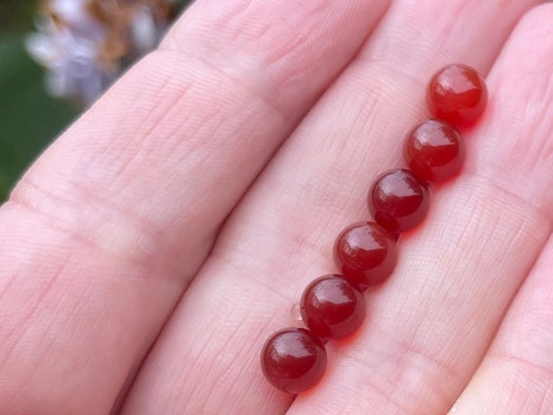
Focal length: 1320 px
Q: How distant is the row of red beads at pixel (378,234) from the red gemstone sphere at pixel (332,307)?
A: 11 mm
Q: If you measured straight from the surface at (529,119) to the surface at (251,409) with a ruler, what would you get?
A: 49 mm
Q: please estimate depth for the row of red beads at pixel (378,234)
A: 160 mm
Q: What's the z-distance of the red gemstone sphere at pixel (332,307) from the camera?
A: 156 mm
Q: Say how far the surface at (523,151) is from the surface at (76,24).
A: 66 mm
Q: Which is closest to the camera between the surface at (76,24) and the surface at (251,409)?
A: the surface at (251,409)
Q: How far does the surface at (529,119) lie from the point of view of this shot?
A: 162 mm
Q: Please report the distance between the lens and the surface at (523,151).
A: 161 mm
